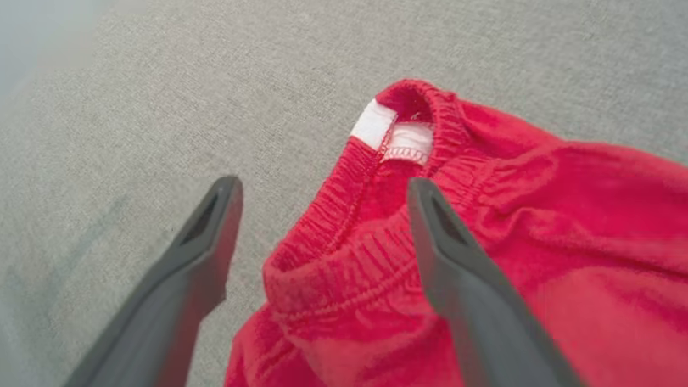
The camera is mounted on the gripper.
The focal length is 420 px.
- the elastic waistband located at (350, 259) range from camera: 5.4 in
- distance from camera to the surface at (342, 166): 7.1 in
- the surface at (71, 209) camera distance: 10.6 in
- point-to-point distance the elastic waistband located at (350, 259)–the surface at (584, 305): 2.7 in
- the surface at (250, 25) observed depth: 12.2 in
- camera range to the surface at (88, 281): 9.4 in
- depth at the surface at (601, 245): 5.3 in
- the surface at (584, 305) depth estimate: 5.1 in
